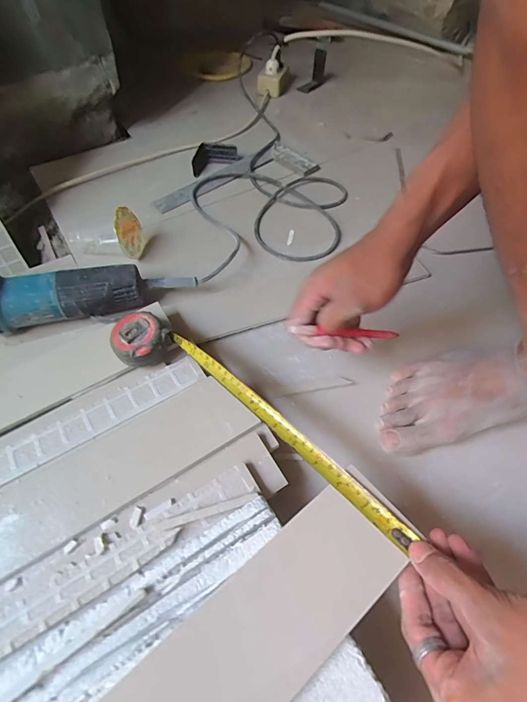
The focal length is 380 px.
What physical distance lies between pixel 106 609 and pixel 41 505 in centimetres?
12.2

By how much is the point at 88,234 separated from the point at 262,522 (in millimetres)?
511

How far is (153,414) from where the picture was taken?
393 millimetres

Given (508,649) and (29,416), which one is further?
(29,416)

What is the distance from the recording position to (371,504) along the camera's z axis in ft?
1.009

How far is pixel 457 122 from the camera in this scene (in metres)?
0.313

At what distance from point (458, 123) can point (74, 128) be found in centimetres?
73.6

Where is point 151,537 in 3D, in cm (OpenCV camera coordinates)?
(-9.4, 15.7, 31.8)

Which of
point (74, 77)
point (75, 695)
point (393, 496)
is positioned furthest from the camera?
point (74, 77)

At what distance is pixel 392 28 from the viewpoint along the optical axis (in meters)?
1.111

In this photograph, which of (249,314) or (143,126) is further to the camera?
(143,126)

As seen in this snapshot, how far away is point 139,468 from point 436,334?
403mm

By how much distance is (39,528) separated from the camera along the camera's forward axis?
0.331 meters

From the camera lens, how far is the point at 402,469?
1.318ft

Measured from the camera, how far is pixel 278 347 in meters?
0.494

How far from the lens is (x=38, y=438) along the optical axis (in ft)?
1.242

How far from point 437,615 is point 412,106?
0.984 metres

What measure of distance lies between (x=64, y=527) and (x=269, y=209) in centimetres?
54.3

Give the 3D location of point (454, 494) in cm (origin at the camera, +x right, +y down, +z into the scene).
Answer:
(19.7, 14.7, 38.9)

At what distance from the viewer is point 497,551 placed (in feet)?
1.183

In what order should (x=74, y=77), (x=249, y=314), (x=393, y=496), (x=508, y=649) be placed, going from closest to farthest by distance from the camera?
1. (x=508, y=649)
2. (x=393, y=496)
3. (x=249, y=314)
4. (x=74, y=77)

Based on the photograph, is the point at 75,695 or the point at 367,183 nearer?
the point at 75,695

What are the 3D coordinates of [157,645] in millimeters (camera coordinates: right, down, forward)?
(-73, 203, 260)
